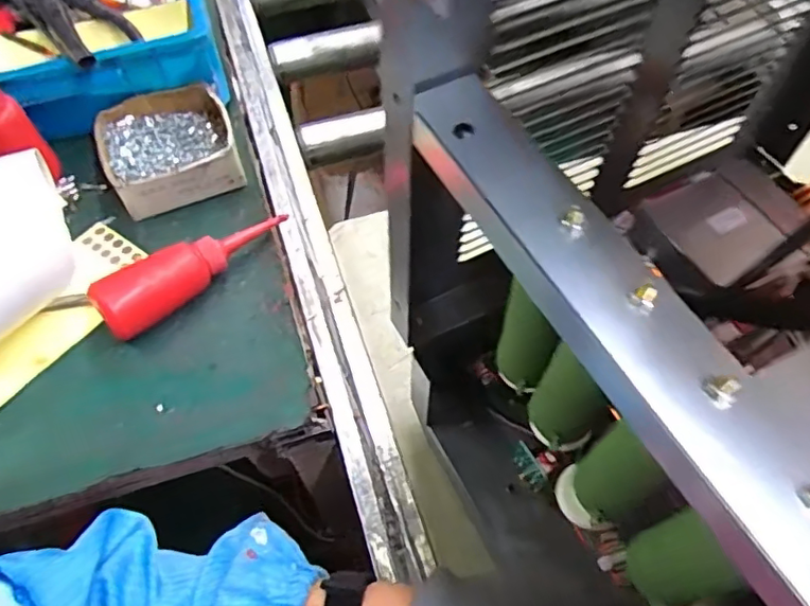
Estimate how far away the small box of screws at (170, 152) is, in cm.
55.7
